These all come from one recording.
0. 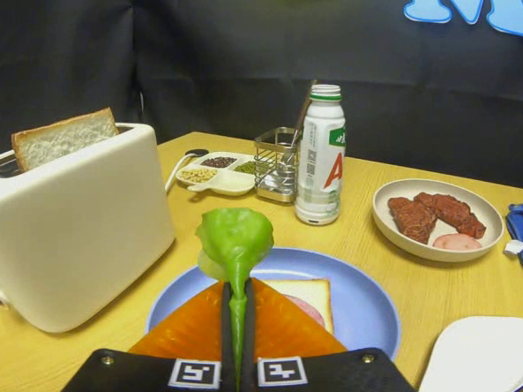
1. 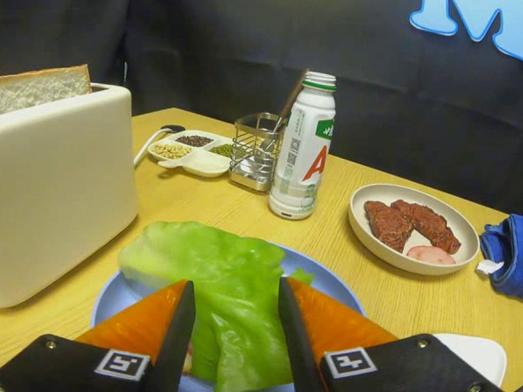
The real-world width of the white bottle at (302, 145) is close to 5.9 centimeters.
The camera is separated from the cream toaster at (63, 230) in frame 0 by 18.3 centimeters.
